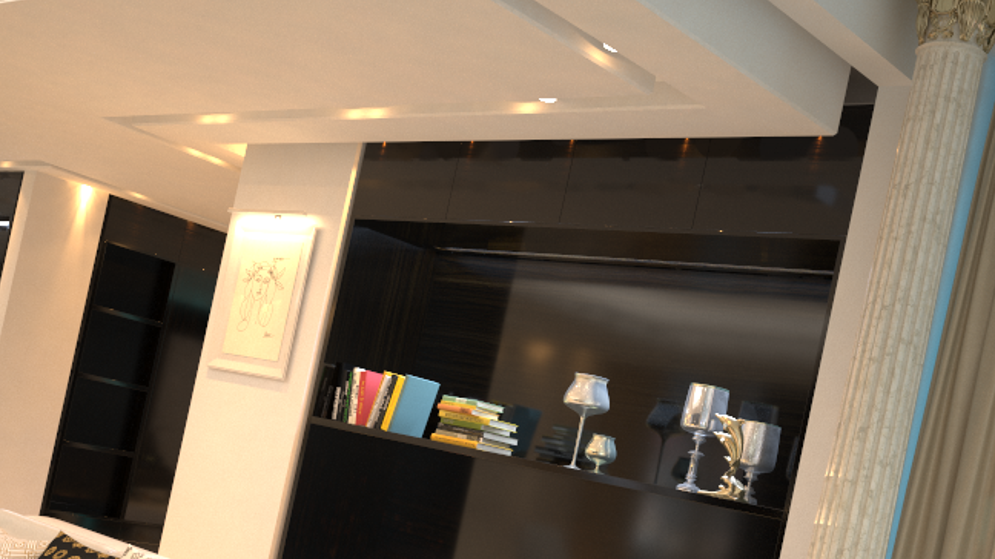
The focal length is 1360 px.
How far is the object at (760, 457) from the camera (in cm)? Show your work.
Opposite edges: (755, 420), (755, 504)
True span ≈ 30.6 cm
Span in the image = 504 - 420 = 84 px
Distance = focal length * true span / span in the image = 1360 * 30.6 / 84 = 495.4 cm
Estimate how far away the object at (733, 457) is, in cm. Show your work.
Opposite edges: (732, 416), (726, 497)
True span ≈ 28.4 cm
Span in the image = sqrt((732 - 726)^2 + (497 - 416)^2) = 81 px
Distance = focal length * true span / span in the image = 1360 * 28.4 / 81 = 476.8 cm
